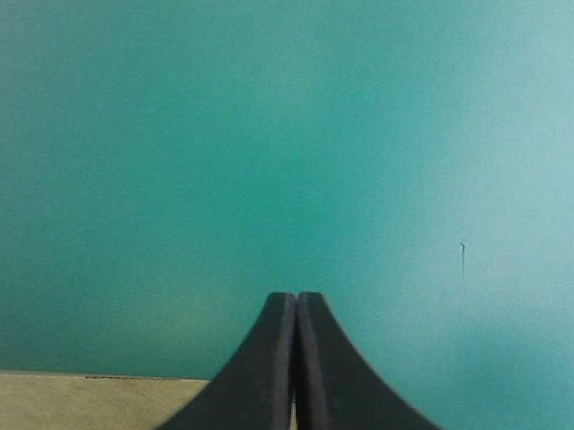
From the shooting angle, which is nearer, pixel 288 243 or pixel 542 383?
pixel 542 383

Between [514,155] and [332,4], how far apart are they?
0.151 metres

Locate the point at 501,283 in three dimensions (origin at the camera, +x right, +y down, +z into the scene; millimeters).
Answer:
(106, 34, 245)

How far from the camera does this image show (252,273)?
0.305 meters

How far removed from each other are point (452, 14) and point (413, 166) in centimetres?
9.1

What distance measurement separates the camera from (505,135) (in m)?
0.258

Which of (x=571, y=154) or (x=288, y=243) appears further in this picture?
(x=288, y=243)

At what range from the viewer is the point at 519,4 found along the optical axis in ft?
0.863

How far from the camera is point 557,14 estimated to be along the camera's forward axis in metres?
0.254

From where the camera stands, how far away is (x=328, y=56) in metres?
0.312

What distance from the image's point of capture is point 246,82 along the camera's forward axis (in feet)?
1.082

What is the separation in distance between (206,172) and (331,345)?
0.251 m

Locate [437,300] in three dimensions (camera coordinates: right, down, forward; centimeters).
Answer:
(7.8, 4.4, 25.7)

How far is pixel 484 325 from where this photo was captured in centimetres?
24.5

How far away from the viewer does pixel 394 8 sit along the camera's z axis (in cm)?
29.6

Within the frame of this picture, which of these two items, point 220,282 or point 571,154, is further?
point 220,282

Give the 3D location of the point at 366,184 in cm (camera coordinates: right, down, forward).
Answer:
(4.7, -1.8, 28.6)

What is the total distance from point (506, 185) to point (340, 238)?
0.306ft

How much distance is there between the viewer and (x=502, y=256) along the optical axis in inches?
9.75

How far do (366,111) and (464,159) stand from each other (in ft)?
0.212

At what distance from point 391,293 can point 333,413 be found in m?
0.203
